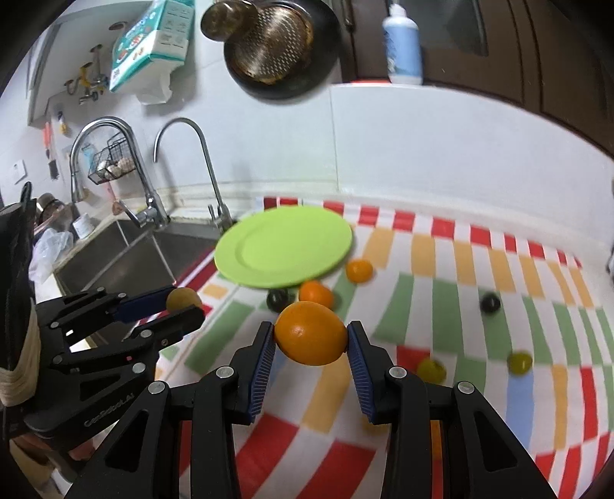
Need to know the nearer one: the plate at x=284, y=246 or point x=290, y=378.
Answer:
Point x=290, y=378.
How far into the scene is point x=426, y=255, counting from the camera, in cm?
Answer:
About 32.3 cm.
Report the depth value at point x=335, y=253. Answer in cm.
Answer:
Roughly 32.4 cm.
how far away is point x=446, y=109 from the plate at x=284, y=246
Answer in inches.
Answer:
Roughly 13.6 in in a straight line.
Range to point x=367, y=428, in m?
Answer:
Approximately 0.159 m.
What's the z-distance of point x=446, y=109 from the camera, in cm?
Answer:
It's about 26.5 cm away.
